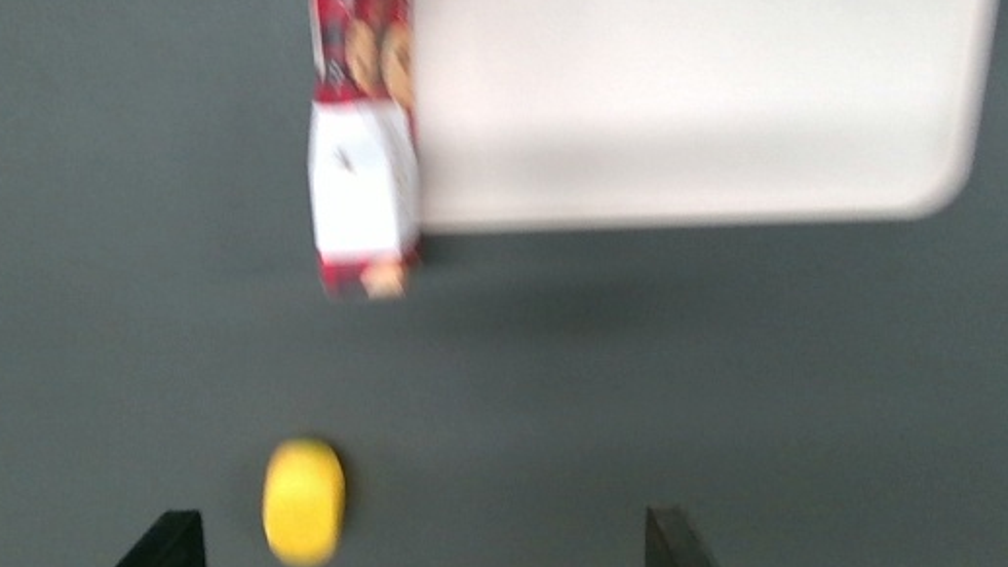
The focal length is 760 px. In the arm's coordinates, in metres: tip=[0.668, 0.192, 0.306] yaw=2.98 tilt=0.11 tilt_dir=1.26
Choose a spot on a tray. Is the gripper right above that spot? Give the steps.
Tray: at (704, 6)
Going straight down, the gripper lands at: (460, 217)
Offset right in the image: about 0.138 m
Offset up in the image: about 0.121 m
Image right, in the arm's axes = (cos(yaw), sin(yaw)) = (cos(2.98), sin(2.98)) = (-0.987, 0.161)
Image up, in the arm's axes = (-sin(yaw), cos(yaw)) = (-0.161, -0.987)
Move = offset right * image right + offset up * image up = 0.138 * (-0.987, 0.161) + 0.121 * (-0.161, -0.987) = (-0.156, -0.097) m
Target = tip + move = (0.668, 0.192) + (-0.156, -0.097) = (0.512, 0.095) m
Length of the move = sqrt((-0.156)^2 + (-0.097)^2) = 0.184 m
Lined up (within 0.02 m)? 0.184 >= 0.02, so no
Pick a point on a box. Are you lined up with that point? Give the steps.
Box: at (357, 45)
Going straight down, the gripper lands at: (460, 217)
Offset right in the image: about -0.050 m
Offset up in the image: about 0.100 m
Image right, in the arm's axes = (cos(yaw), sin(yaw)) = (cos(2.98), sin(2.98)) = (-0.987, 0.161)
Image up, in the arm's axes = (-sin(yaw), cos(yaw)) = (-0.161, -0.987)
Move = offset right * image right + offset up * image up = -0.050 * (-0.987, 0.161) + 0.100 * (-0.161, -0.987) = (0.033, -0.107) m
Target = tip + move = (0.668, 0.192) + (0.033, -0.107) = (0.701, 0.085) m
Length of the move = sqrt(0.033^2 + (-0.107)^2) = 0.112 m
Lined up (within 0.02 m)? 0.112 >= 0.02, so no
